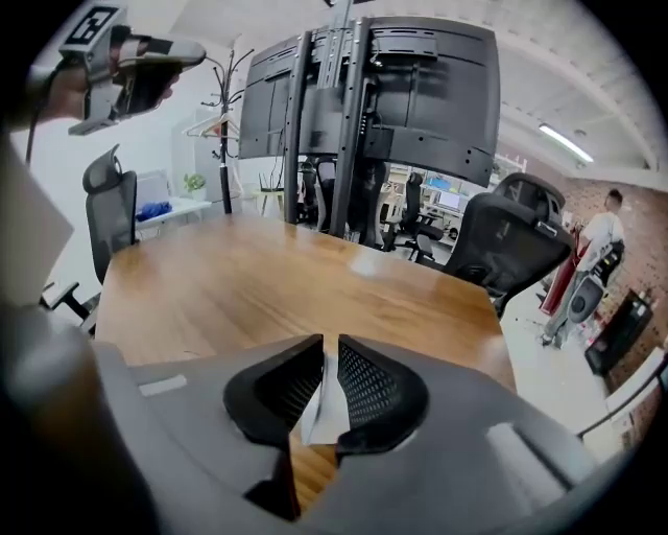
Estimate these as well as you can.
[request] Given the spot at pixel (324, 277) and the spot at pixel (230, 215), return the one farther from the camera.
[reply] The spot at pixel (230, 215).
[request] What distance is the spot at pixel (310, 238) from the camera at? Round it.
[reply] 17 inches.
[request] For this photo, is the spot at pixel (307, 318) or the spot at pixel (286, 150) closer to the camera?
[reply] The spot at pixel (307, 318).
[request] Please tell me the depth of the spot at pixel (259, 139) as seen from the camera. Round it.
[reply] 23 inches.
